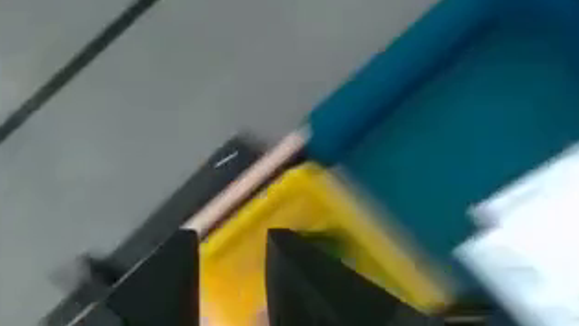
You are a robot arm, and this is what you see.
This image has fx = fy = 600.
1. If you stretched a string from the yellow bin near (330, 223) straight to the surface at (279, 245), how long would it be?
13.3 in
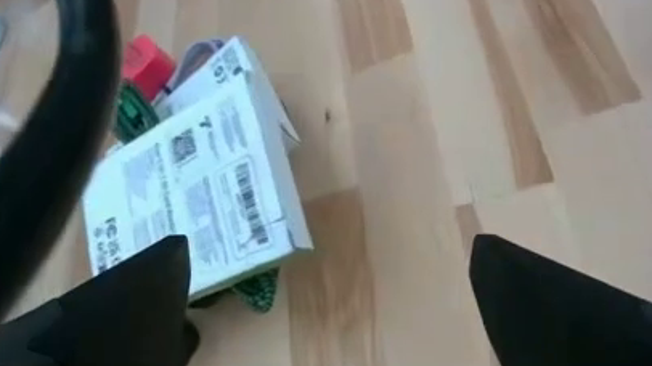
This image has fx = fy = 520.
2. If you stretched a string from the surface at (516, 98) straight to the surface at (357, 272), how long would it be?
4.4 in
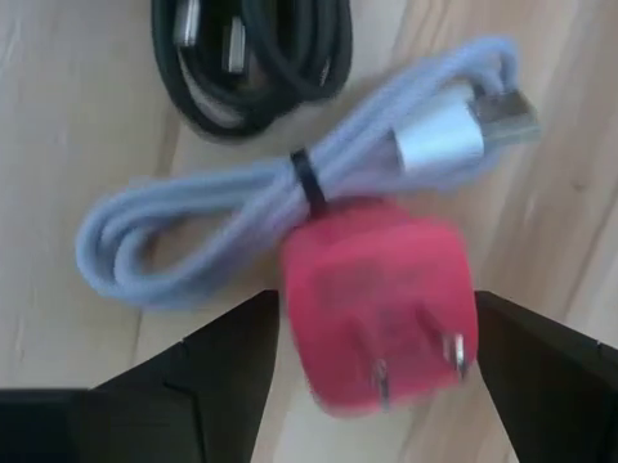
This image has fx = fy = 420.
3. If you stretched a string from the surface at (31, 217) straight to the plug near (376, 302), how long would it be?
3.2 in
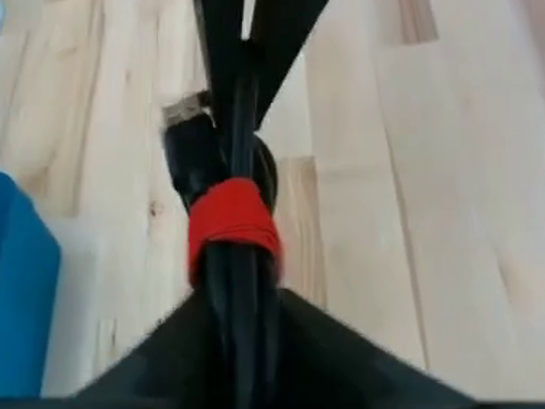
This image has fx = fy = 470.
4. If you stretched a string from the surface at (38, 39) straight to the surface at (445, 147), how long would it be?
12.7 in
